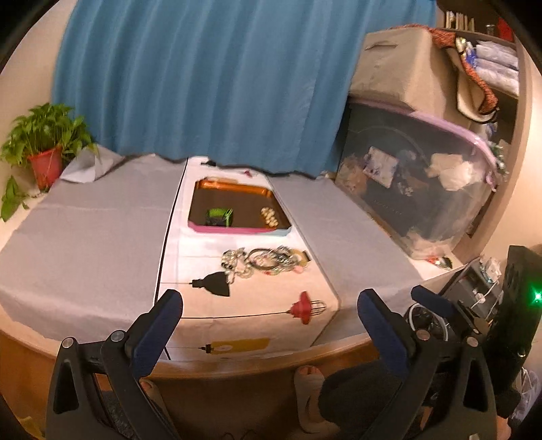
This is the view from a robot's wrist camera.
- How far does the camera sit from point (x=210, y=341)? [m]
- 0.306 metres
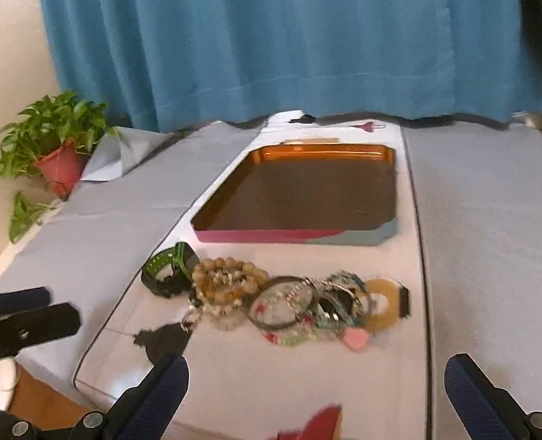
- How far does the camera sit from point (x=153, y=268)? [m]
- 0.319 metres
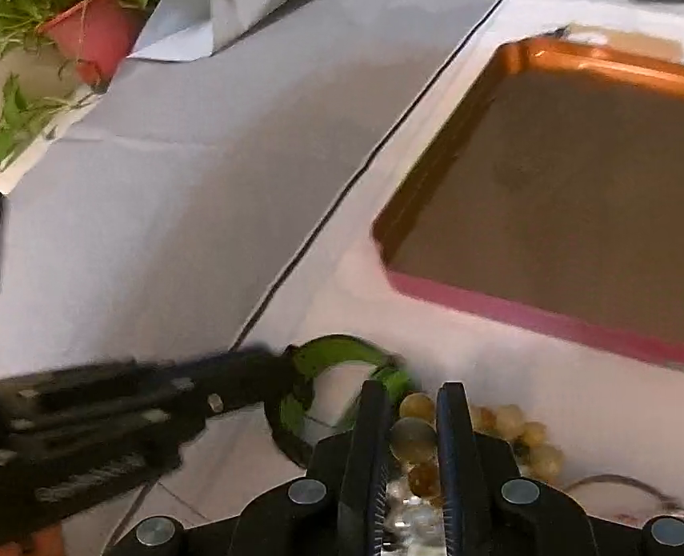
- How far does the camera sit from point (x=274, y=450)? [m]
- 0.210 metres
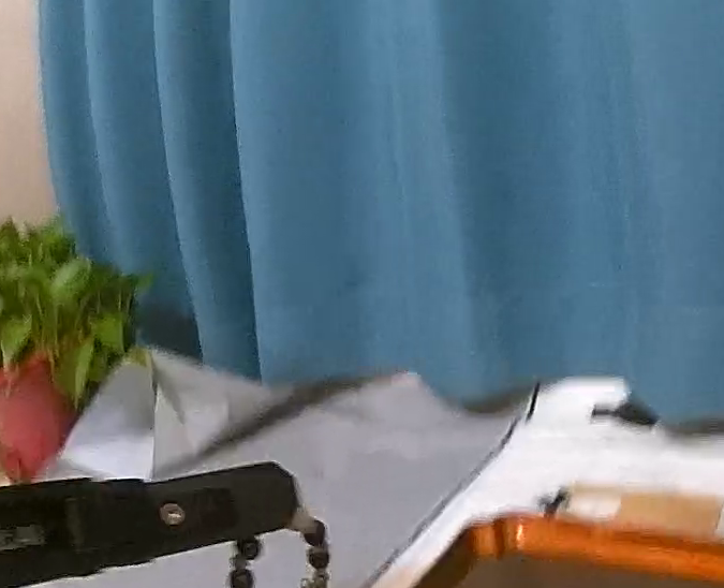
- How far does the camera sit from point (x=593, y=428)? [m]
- 0.537 metres
